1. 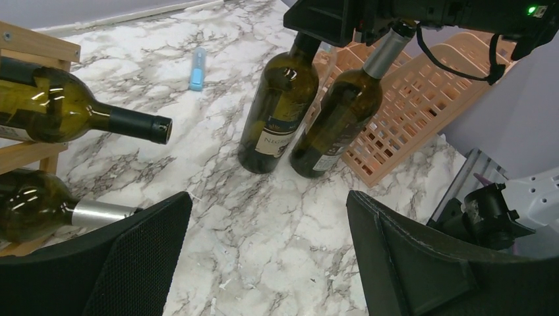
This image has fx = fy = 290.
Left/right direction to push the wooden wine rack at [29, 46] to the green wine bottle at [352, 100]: right.
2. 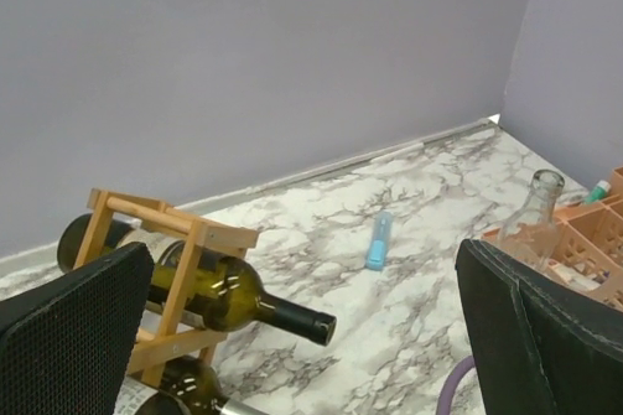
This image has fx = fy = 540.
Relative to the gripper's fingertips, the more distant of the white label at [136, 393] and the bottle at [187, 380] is the bottle.
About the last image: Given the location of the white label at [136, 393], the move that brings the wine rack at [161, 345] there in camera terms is 0.2 inches to the left, 0.9 inches down and 1.8 inches back.
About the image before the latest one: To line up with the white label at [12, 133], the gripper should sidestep left.
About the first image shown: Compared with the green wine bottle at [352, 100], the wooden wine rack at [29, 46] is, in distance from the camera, closer.
